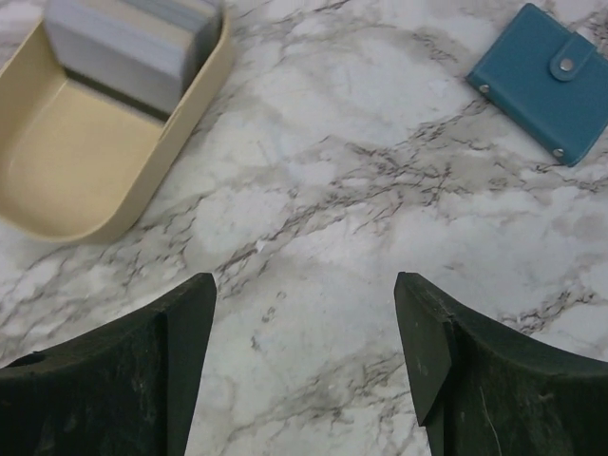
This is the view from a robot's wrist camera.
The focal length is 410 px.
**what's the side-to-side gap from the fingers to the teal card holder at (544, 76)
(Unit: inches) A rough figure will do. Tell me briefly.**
Looks like 7 inches to the right.

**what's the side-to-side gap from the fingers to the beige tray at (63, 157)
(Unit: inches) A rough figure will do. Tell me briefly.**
Looks like 7 inches to the left.

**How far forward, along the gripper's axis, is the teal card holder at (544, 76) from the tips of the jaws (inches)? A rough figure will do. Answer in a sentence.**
The teal card holder at (544, 76) is 8 inches ahead.

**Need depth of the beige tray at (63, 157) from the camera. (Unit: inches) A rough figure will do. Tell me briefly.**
11 inches from the camera.

